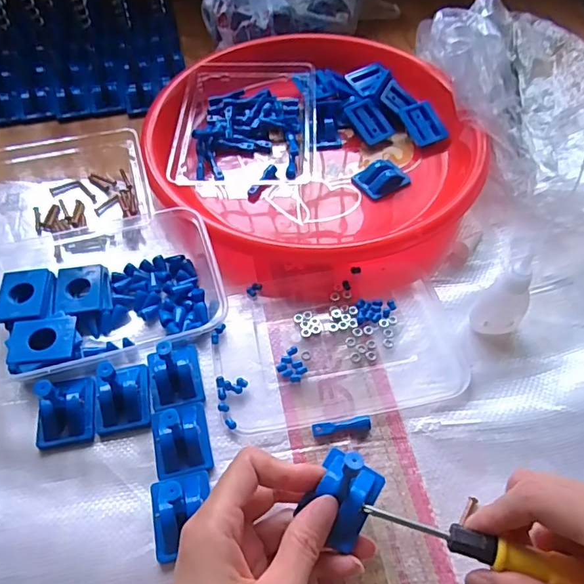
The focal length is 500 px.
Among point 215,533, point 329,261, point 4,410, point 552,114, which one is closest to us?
point 215,533

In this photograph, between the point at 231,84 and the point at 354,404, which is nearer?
the point at 354,404

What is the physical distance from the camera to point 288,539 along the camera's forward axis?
244 millimetres

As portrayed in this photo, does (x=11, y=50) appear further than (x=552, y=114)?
Yes

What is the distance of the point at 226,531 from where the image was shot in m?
0.23

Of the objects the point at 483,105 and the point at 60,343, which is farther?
the point at 483,105

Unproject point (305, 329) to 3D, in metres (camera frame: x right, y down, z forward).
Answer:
(0.010, 0.027, 0.360)

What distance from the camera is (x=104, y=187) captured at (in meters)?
0.46

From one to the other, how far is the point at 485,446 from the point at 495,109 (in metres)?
0.28

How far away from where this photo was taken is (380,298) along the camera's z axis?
1.233 ft

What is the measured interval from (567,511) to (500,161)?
0.31 metres

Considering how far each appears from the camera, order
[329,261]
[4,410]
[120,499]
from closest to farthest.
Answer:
[120,499]
[4,410]
[329,261]

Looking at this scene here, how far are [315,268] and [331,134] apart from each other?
156 mm

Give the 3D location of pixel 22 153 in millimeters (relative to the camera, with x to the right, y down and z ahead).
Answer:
(-260, -134, 486)

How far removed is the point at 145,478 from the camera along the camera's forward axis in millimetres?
305

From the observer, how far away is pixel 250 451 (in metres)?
0.26

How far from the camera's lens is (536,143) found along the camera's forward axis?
1.424ft

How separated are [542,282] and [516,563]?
8.92 inches

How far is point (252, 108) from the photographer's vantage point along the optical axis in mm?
498

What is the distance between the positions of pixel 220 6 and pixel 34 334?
40.3cm

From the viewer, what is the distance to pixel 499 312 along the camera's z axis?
34.3cm

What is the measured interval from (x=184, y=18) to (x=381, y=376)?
0.56 metres

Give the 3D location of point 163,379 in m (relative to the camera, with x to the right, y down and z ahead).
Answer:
(-0.084, 0.057, 0.328)
